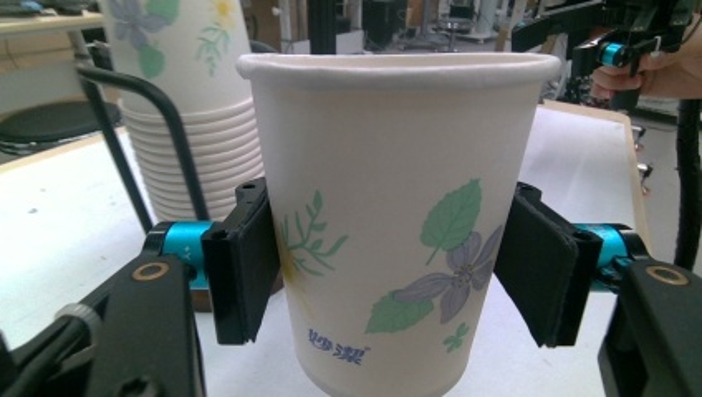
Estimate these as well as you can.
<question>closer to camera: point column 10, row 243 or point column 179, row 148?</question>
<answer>Point column 179, row 148.</answer>
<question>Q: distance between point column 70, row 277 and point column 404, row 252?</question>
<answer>9.9 in.</answer>
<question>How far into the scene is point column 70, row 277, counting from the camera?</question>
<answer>8.9 in.</answer>
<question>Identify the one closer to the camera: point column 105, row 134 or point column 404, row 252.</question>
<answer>Point column 404, row 252.</answer>
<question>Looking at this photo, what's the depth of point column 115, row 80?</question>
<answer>5.6 in.</answer>
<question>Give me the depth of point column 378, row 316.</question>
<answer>2.9 in.</answer>
